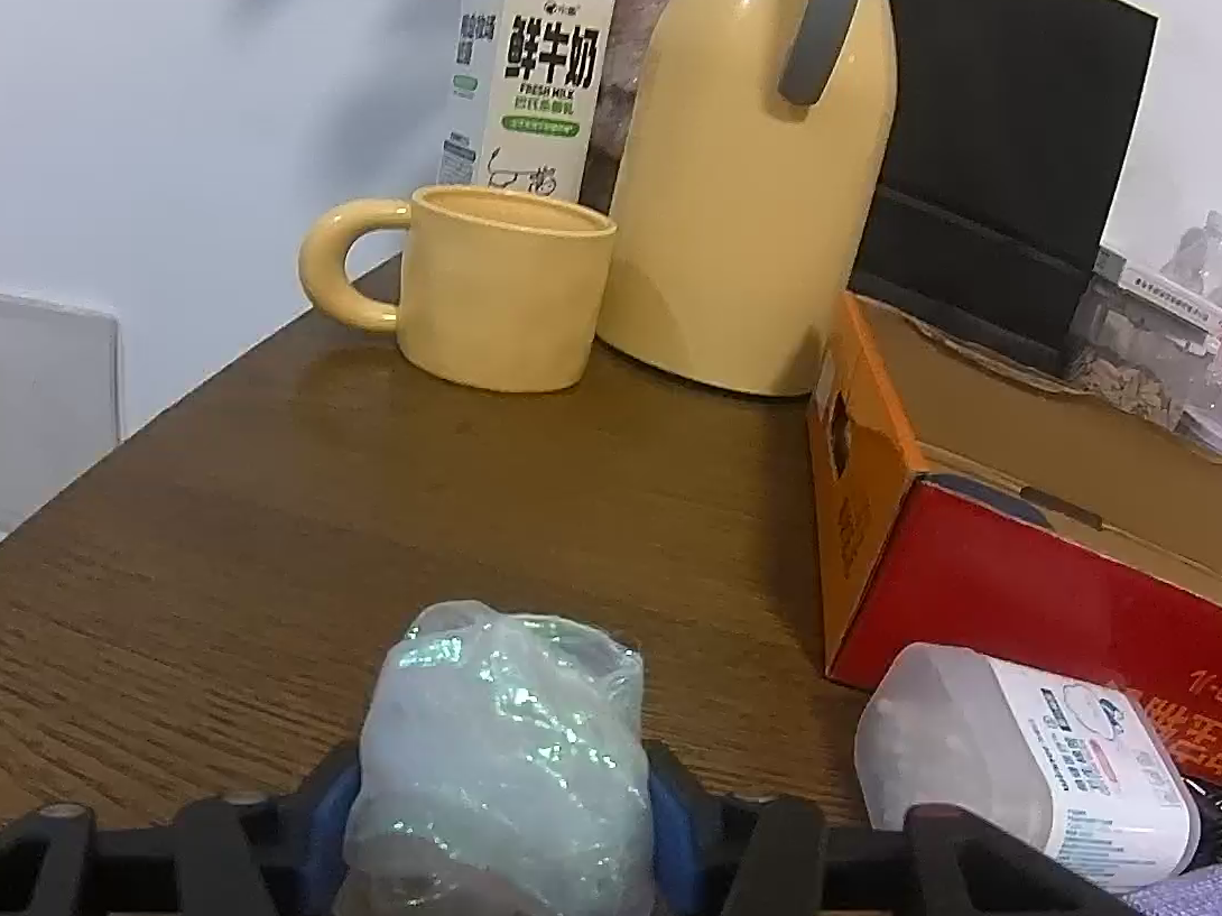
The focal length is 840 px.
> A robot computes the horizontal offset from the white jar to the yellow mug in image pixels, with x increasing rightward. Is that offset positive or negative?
negative
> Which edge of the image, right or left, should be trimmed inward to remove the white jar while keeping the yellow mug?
right
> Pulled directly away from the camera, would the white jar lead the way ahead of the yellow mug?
no
